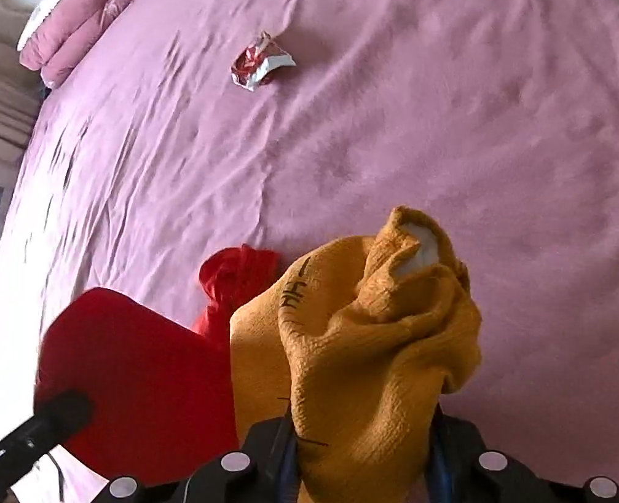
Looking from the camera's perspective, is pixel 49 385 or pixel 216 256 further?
pixel 216 256

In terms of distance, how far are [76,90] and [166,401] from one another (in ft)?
4.218

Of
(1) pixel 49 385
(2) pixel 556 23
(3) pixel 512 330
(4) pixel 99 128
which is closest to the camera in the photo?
(1) pixel 49 385

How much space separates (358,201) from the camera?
0.890 ft

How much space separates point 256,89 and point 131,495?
1.260 ft

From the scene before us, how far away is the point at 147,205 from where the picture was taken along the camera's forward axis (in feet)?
1.464

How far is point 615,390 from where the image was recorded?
14.7cm

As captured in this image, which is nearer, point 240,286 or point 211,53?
point 240,286

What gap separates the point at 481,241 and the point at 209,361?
0.171 m

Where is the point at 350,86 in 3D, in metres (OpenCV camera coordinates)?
(0.032, -0.144, 0.305)

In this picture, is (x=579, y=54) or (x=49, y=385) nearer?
(x=49, y=385)

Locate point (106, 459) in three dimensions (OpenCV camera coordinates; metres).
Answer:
(-0.107, 0.098, 0.148)

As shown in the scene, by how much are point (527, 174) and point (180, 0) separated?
0.822 metres

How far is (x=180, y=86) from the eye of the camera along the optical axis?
48.9cm

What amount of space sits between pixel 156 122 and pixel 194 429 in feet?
1.532

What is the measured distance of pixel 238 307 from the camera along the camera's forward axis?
0.874ft

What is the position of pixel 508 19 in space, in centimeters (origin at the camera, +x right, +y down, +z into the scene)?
(15.4, -20.2, 24.0)

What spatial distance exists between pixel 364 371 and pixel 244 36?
1.554 ft

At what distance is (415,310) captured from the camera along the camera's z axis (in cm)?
9.1

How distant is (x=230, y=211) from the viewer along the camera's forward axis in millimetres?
345

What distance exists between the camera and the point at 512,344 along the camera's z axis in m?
0.188

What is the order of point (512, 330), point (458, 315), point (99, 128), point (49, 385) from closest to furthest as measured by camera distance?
point (458, 315), point (49, 385), point (512, 330), point (99, 128)

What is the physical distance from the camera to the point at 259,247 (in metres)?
0.311
